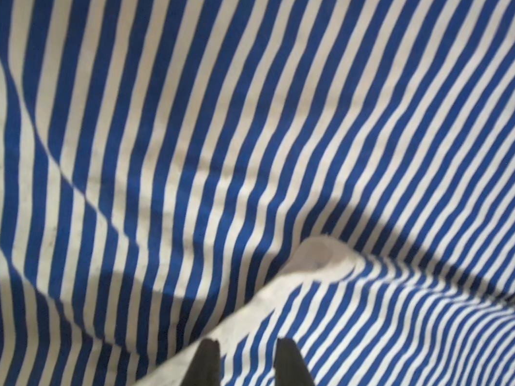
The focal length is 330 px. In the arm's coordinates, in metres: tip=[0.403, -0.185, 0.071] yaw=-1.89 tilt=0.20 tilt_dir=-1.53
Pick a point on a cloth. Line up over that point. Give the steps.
Cloth: at (413, 71)
Going straight down, the gripper lands at: (225, 241)
Gap right in the picture: about 0.074 m
Gap up in the picture: about 0.067 m
Picture right, in the arm's axes = (cos(yaw), sin(yaw)) = (cos(-1.89), sin(-1.89)) = (-0.314, -0.949)
Picture up, in the arm's axes = (-sin(yaw), cos(yaw)) = (0.949, -0.314)
Move = gap right * picture right + gap up * picture up = 0.074 * (-0.314, -0.949) + 0.067 * (0.949, -0.314) = (0.040, -0.091) m
Target = tip + move = (0.403, -0.185) + (0.040, -0.091) = (0.443, -0.276) m
Distance to move = sqrt(0.040^2 + (-0.091)^2) = 0.099 m
Already lined up (within 0.02 m)? 0.099 >= 0.02, so no
